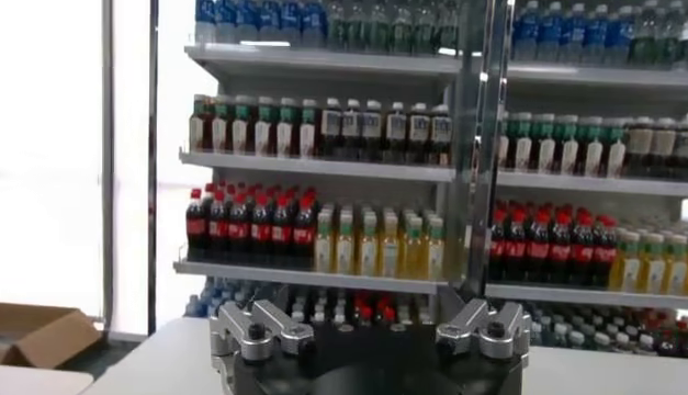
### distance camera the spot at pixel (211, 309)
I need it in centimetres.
Around 121.2 centimetres.

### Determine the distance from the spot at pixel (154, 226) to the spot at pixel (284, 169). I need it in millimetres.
Around 431 millimetres.

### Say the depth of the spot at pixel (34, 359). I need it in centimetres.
Around 157.8 centimetres.

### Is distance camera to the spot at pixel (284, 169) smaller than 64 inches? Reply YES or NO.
YES.

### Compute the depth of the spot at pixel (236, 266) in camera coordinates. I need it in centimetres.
Around 116.6 centimetres.

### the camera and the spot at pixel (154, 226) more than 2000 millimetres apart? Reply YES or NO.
NO.

